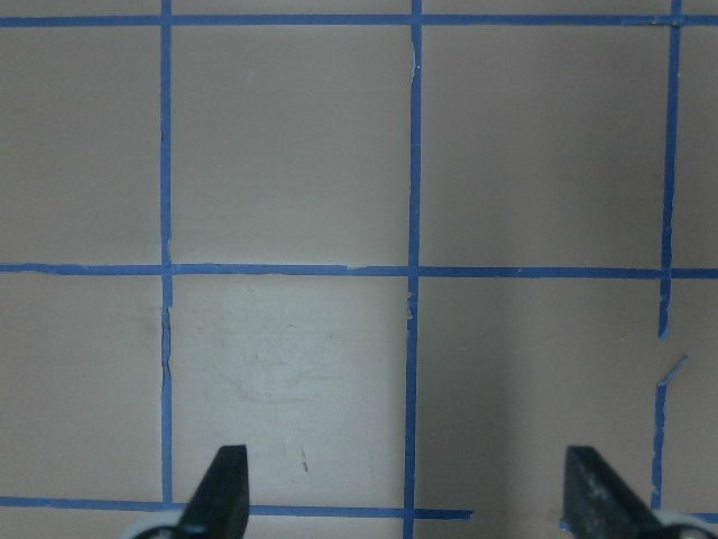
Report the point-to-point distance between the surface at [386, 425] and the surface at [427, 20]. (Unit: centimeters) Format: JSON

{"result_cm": 39.5}

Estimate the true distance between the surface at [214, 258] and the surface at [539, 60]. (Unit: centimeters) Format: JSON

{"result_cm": 36.7}

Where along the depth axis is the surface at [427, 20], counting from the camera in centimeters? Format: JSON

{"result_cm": 49.7}

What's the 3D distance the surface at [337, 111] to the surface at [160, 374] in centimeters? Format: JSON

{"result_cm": 31.3}

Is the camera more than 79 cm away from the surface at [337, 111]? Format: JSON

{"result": false}

